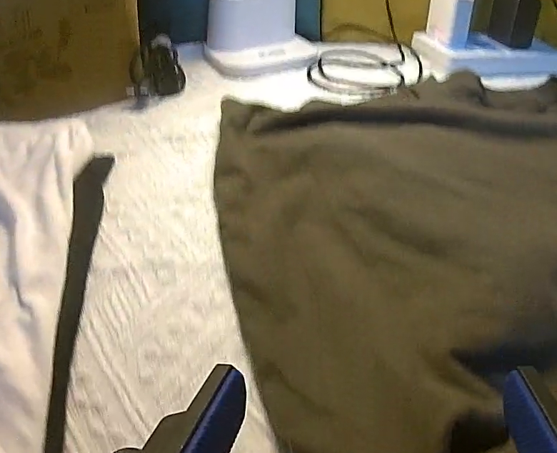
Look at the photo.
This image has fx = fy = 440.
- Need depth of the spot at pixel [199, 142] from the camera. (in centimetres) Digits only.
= 30.8
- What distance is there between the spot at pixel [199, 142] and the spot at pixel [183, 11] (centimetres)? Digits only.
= 21.5
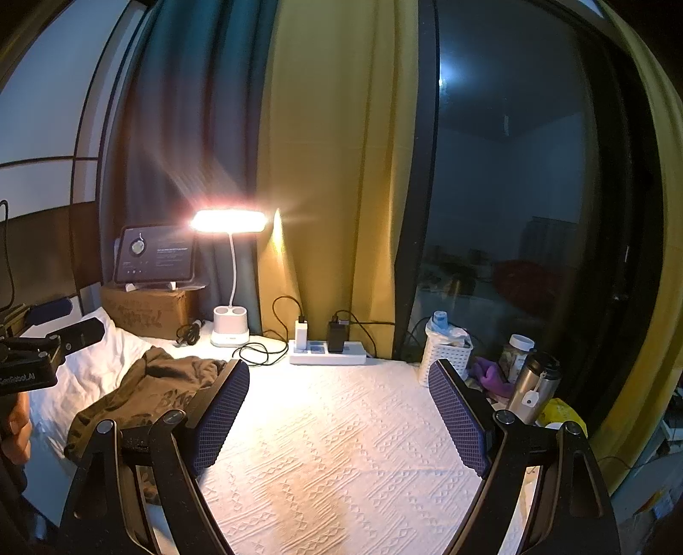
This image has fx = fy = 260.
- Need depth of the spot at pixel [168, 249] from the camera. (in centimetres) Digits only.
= 58.9
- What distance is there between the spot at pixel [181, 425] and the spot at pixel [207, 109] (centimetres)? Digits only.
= 65.8
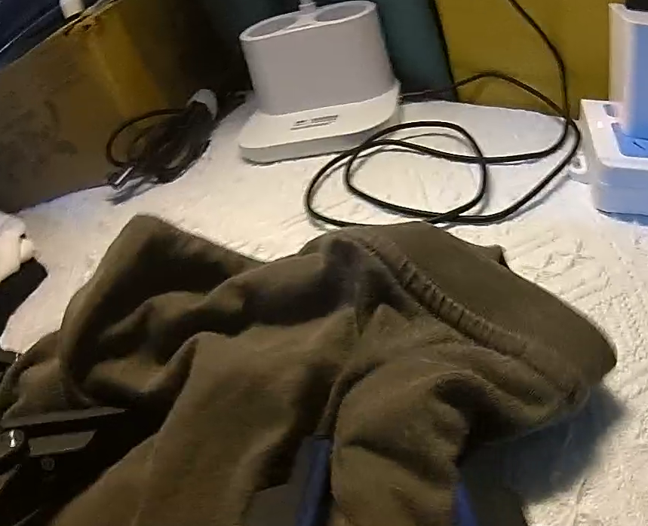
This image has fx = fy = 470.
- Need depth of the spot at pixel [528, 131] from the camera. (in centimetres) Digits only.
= 23.8
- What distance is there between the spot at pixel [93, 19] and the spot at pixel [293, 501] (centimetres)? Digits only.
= 30.5
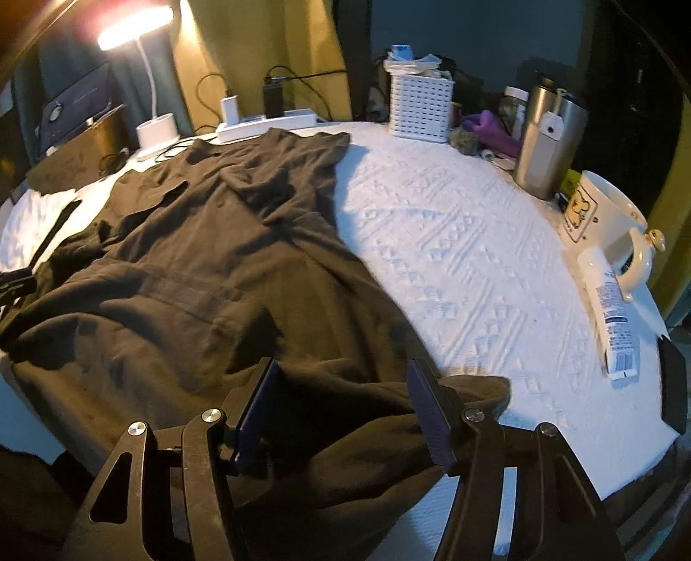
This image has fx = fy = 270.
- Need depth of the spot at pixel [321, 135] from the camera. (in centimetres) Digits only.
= 32.5
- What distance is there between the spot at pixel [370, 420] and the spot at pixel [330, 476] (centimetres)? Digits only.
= 3.5
